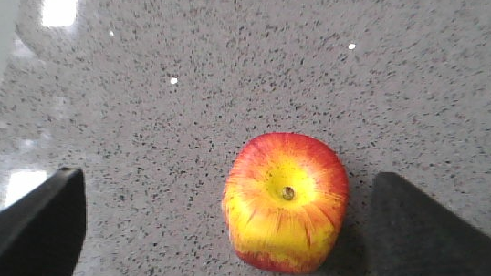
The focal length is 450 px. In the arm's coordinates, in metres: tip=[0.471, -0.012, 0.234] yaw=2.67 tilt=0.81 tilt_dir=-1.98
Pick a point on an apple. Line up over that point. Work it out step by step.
Apple: at (285, 190)
Where the gripper would land: (239, 248)
Offset right in the picture ≈ 0.023 m
Offset up in the picture ≈ 0.027 m
Picture right, in the arm's axes = (cos(yaw), sin(yaw)) = (cos(2.67), sin(2.67)) = (-0.891, 0.454)
Picture up, in the arm's axes = (-sin(yaw), cos(yaw)) = (-0.454, -0.891)
Move = offset right × picture right + offset up × picture up = 0.023 × (-0.891, 0.454) + 0.027 × (-0.454, -0.891) = (-0.033, -0.014) m
New position = tip + move = (0.471, -0.012) + (-0.033, -0.014) = (0.438, -0.026) m
Length of the move = √((-0.033)² + (-0.014)²) = 0.036 m
Lined up before the move (within 0.02 m)? 0.036 ≥ 0.02, so no
